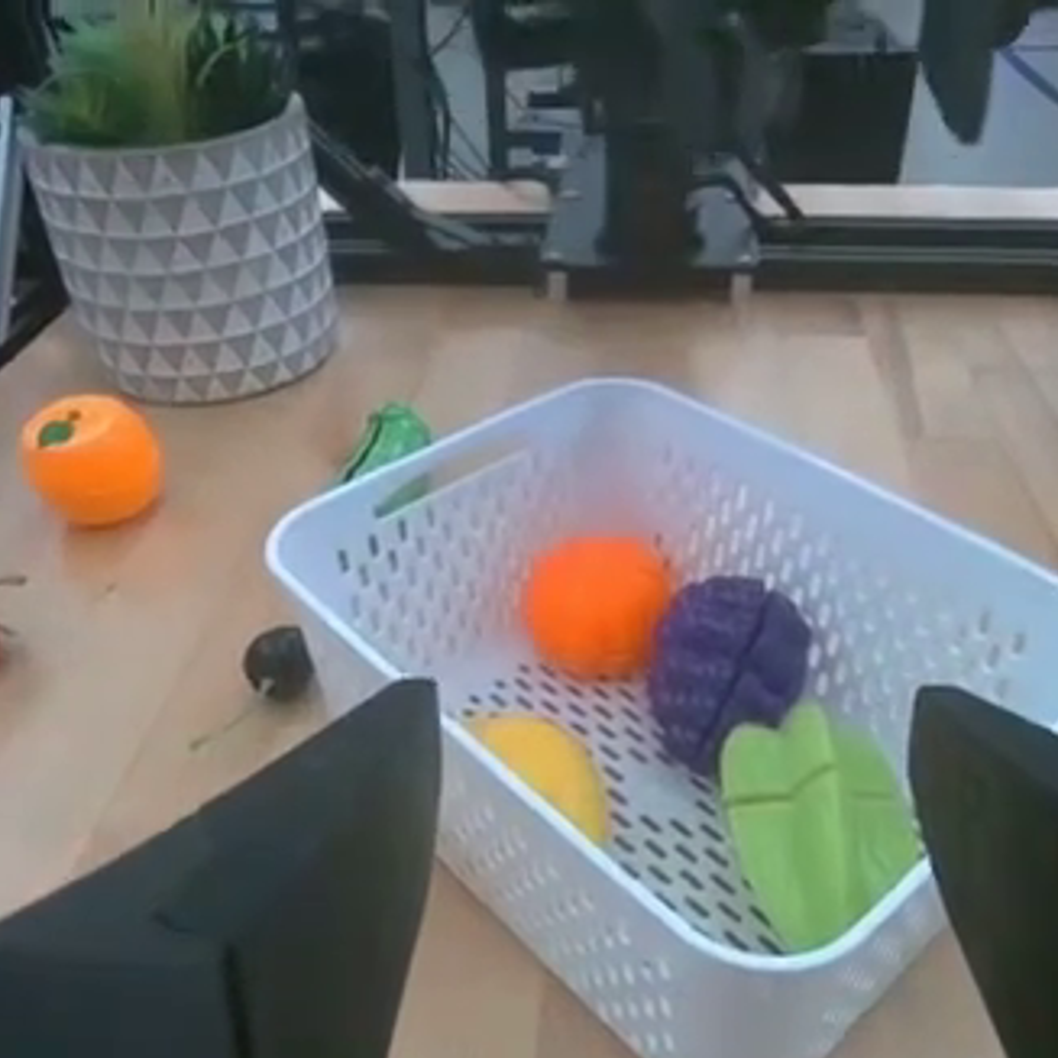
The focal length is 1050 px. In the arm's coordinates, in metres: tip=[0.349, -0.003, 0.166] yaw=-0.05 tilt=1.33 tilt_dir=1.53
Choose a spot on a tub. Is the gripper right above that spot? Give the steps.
Tub: pixel (972, 632)
Where the gripper would land: below the image
Offset right in the image: about 0.096 m
Offset up in the image: about 0.153 m
Image right, in the arm's axes = (cos(yaw), sin(yaw)) = (cos(-0.05), sin(-0.05)) = (0.999, -0.050)
Image up, in the arm's axes = (-sin(yaw), cos(yaw)) = (0.050, 0.999)
Move = offset right * image right + offset up * image up = 0.096 * (0.999, -0.050) + 0.153 * (0.050, 0.999) = (0.104, 0.148) m
Goal = tip + move = (0.349, -0.003) + (0.104, 0.148) = (0.453, 0.145) m
Distance to move = sqrt(0.104^2 + 0.148^2) = 0.181 m
Lined up (within 0.02 m)? 0.181 >= 0.02, so no
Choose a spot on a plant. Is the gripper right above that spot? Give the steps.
Plant: pixel (186, 189)
Where the gripper would land: below the image
Offset right in the image: about -0.191 m
Offset up in the image: about 0.402 m
Image right, in the arm's axes = (cos(yaw), sin(yaw)) = (cos(-0.05), sin(-0.05)) = (0.999, -0.050)
Image up, in the arm's axes = (-sin(yaw), cos(yaw)) = (0.050, 0.999)
Move = offset right * image right + offset up * image up = -0.191 * (0.999, -0.050) + 0.402 * (0.050, 0.999) = (-0.171, 0.411) m
Goal = tip + move = (0.349, -0.003) + (-0.171, 0.411) = (0.178, 0.408) m
Distance to move = sqrt((-0.171)^2 + 0.411^2) = 0.445 m
Lined up (within 0.02 m)? 0.445 >= 0.02, so no
